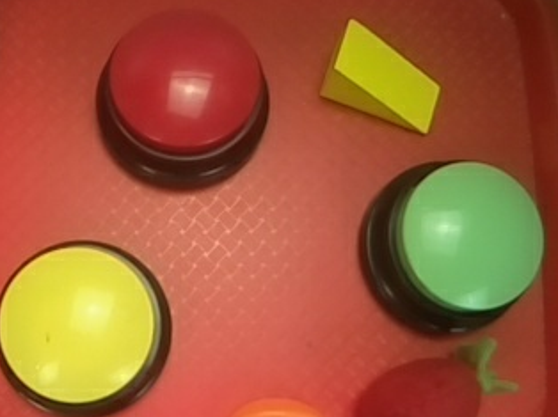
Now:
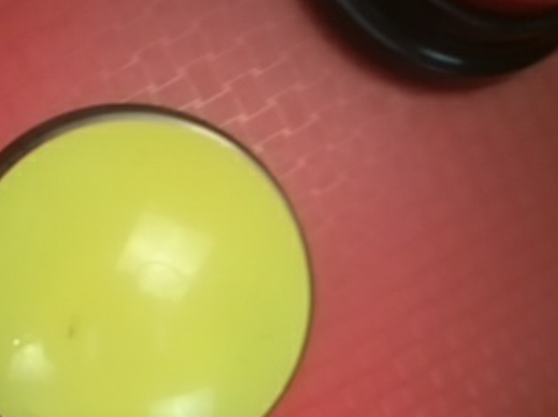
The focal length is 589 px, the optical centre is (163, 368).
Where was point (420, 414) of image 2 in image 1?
[257, 347]
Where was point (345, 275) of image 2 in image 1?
[189, 289]
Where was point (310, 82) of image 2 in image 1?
[141, 206]
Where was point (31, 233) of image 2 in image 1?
[23, 306]
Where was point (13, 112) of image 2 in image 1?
[9, 264]
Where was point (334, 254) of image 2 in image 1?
[180, 280]
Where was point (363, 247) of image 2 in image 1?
[194, 272]
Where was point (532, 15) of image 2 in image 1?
[220, 142]
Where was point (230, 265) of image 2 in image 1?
[107, 294]
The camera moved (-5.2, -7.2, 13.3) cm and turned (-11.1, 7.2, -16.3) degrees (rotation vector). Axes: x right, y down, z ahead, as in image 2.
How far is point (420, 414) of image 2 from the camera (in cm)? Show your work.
Same point in image 1: (257, 347)
Lens distortion: small
With the camera's turn undone = (257, 347) rotated by (11.1, -7.2, 16.3) degrees = (203, 250)
Disparity in x = 203 − 420 = -217 px
Pixels from centre = 203 − 163 = 40 px
Depth = (focal length × move right − pixels from centre × move ahead) ÷ disparity = (589 × (-5.2) − 40 × 13.3) ÷ (-217) = (-3062.8 − 532) ÷ (-217) = -3594.8 ÷ (-217) = 16.6 cm
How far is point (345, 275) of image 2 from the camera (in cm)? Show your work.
Same point in image 1: (189, 289)
Lens distortion: small
With the camera's turn undone = (189, 289) rotated by (11.1, -7.2, 16.3) degrees = (154, 170)
Disparity in x = 154 − 345 = -191 px
Pixels from centre = 154 − 163 = -9 px
Depth = (focal length × move right − pixels from centre × move ahead) ÷ disparity = (589 × (-5.2) − (-9) × 13.3) ÷ (-191) = (-3062.8 − (-119.7)) ÷ (-191) = -2943.1 ÷ (-191) = 15.4 cm
